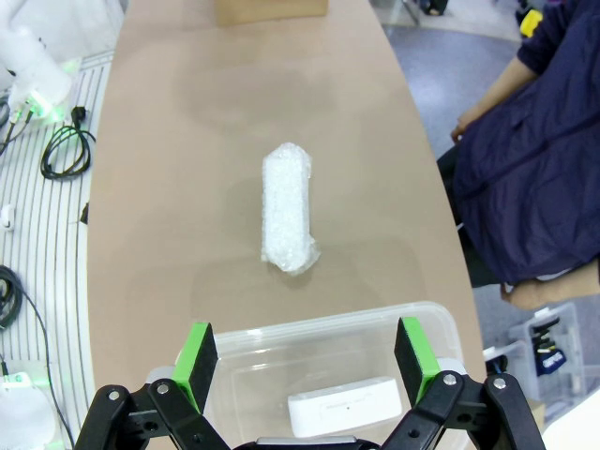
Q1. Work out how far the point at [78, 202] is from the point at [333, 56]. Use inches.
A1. 24.4 inches.

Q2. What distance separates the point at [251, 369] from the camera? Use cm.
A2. 44.3 centimeters.

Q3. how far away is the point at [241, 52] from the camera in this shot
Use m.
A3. 0.610 meters.

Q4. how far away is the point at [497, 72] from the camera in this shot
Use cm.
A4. 188.7 centimeters.

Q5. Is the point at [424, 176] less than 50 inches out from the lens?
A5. Yes.

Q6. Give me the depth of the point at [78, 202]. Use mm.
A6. 643 millimeters.

